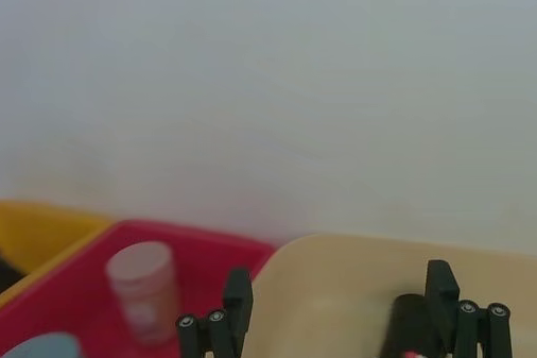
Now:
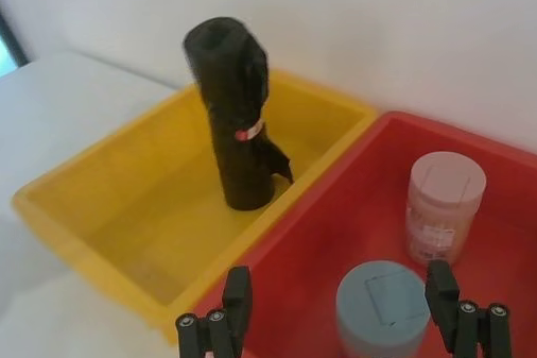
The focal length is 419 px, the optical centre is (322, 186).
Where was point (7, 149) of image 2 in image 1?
out of view
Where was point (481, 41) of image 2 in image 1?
[168, 156]
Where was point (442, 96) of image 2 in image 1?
[161, 201]
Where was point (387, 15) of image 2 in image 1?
[101, 146]
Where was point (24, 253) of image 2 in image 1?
out of view
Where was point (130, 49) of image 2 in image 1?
out of view
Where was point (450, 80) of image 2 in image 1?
[161, 188]
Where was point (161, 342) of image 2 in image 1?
out of view
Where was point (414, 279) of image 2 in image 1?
[71, 341]
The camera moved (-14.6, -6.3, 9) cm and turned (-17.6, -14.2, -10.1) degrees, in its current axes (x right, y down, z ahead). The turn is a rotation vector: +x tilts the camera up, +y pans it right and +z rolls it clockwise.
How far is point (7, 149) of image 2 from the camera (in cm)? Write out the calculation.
Match in image 1: out of view, so can't triangulate
Depth: about 45.8 cm
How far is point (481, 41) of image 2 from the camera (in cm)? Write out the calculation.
Match in image 1: (168, 156)
Lens distortion: small
With the camera's turn undone = (168, 156) rotated by (17.6, 14.2, 10.1) degrees = (290, 6)
Shift in x = 290 - 481 = -191 px
Pixels from centre = 290 - 322 = -32 px
Depth = (focal length * move right - pixels from centre * move ahead) / shift = (419 * (-14.6) - (-32) * 9) / (-191) = (-6117.4 - (-288)) / (-191) = -5829.4 / (-191) = 30.5 cm
